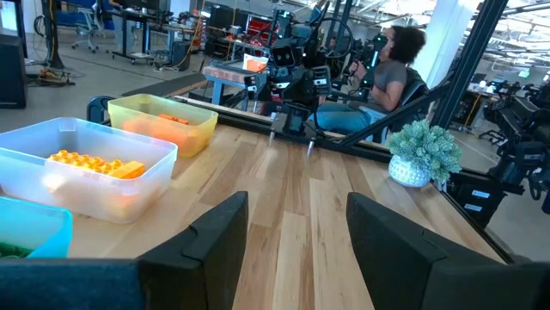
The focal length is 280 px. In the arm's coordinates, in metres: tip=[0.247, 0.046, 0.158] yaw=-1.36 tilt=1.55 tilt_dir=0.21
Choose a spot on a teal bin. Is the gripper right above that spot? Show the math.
Teal bin: at (35, 224)
Where the gripper would land: below the picture
Gap right in the picture ≈ -0.200 m
Gap up in the picture ≈ 0.106 m
Picture right, in the arm's axes = (cos(yaw), sin(yaw)) = (cos(-1.36), sin(-1.36)) = (0.209, -0.978)
Picture up, in the arm's axes = (-sin(yaw), cos(yaw)) = (0.978, 0.209)
Move = gap right * picture right + gap up * picture up = -0.200 * (0.209, -0.978) + 0.106 * (0.978, 0.209) = (0.062, 0.218) m
Target = tip + move = (0.247, 0.046) + (0.062, 0.218) = (0.309, 0.264) m
Length of the move = sqrt(0.062^2 + 0.218^2) = 0.227 m
Lined up (within 0.02 m)? 0.227 >= 0.02, so no
